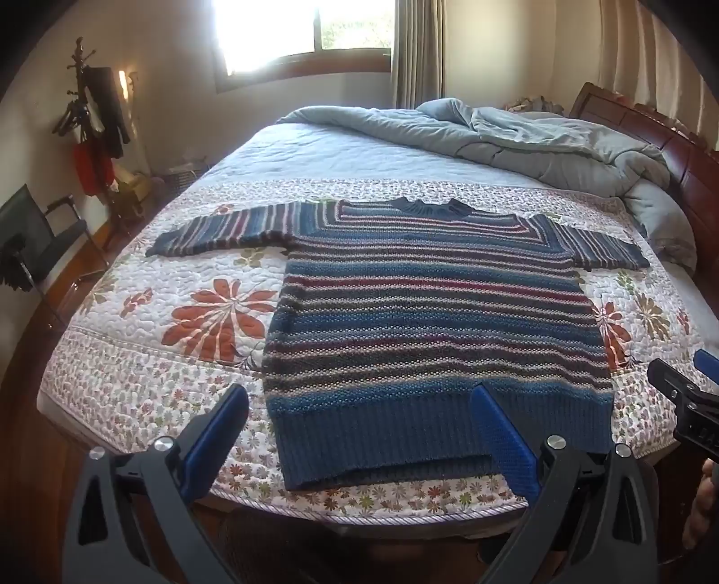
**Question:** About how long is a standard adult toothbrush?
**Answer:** About 19 centimetres

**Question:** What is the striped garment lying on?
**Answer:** A floral quilt on the bed

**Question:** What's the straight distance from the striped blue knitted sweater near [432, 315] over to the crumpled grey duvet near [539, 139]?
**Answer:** Approximately 88.0 cm.

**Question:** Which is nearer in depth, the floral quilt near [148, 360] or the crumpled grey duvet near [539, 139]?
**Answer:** The floral quilt.

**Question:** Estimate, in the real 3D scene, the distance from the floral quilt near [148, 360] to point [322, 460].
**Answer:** Approximately 28.5 cm.

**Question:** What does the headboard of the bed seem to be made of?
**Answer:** It seems to be made of dark, reddish-brown wood.

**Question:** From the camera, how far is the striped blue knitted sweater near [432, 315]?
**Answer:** Approximately 35.5 cm.

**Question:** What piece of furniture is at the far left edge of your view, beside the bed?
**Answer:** A dark chair

